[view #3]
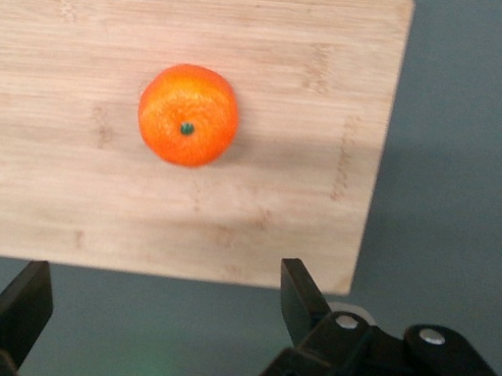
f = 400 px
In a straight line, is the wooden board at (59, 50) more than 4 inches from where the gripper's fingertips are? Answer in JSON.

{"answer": true}

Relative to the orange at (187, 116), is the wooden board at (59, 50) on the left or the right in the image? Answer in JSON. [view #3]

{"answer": "left"}

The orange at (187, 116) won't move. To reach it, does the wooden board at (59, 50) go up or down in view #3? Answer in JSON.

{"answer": "down"}

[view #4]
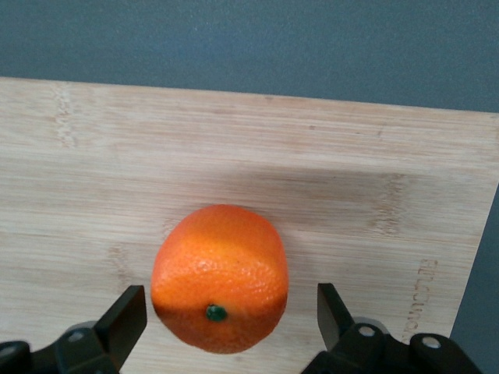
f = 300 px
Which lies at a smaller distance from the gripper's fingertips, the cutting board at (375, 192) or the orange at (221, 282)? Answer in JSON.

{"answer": "orange"}

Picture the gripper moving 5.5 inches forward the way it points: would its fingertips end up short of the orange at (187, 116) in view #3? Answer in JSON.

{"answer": false}

